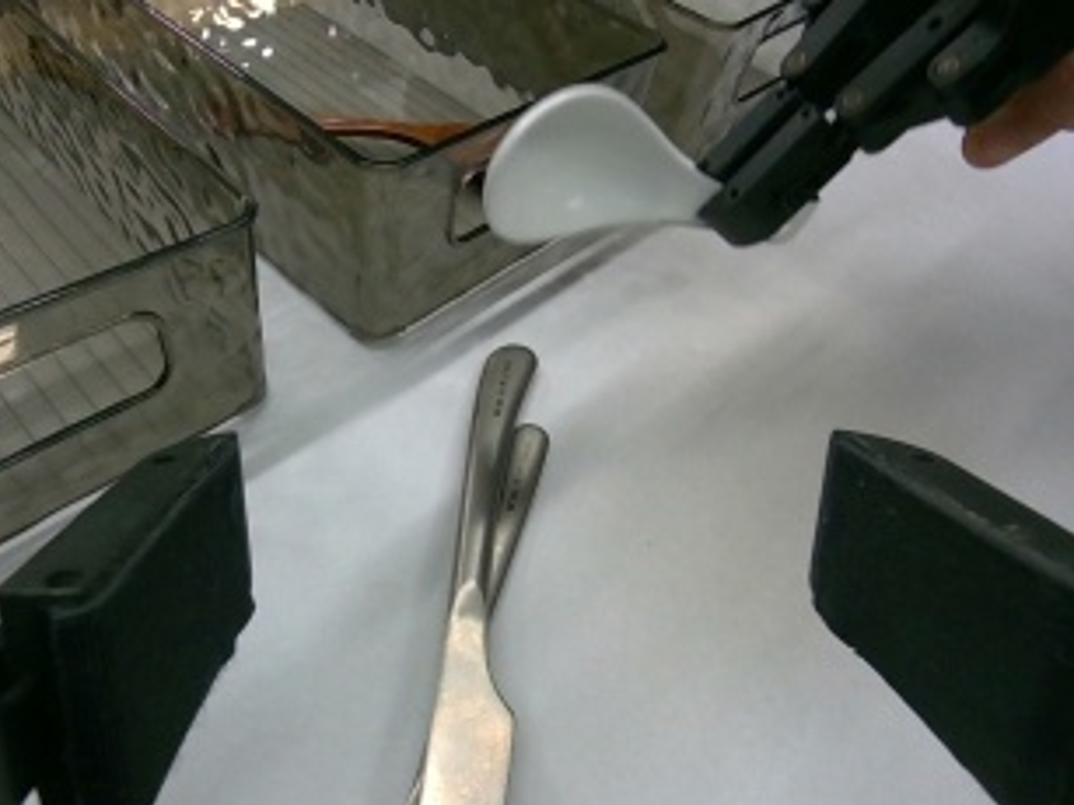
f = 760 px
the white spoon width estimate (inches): 1.5
